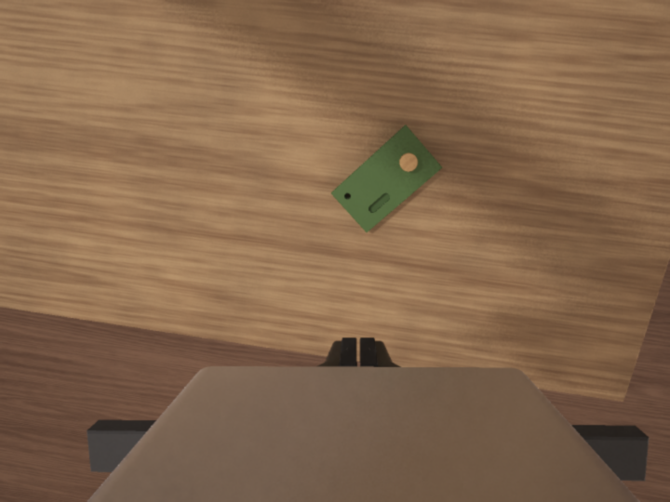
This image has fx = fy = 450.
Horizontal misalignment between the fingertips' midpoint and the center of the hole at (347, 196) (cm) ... 3.7
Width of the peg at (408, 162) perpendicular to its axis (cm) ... 1.2
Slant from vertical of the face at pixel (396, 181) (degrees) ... 90
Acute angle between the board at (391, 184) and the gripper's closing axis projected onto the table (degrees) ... 41
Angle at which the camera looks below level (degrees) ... 74
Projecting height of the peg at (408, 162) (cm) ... 0.9
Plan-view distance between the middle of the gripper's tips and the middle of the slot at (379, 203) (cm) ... 2.7
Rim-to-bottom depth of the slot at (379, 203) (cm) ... 0.4
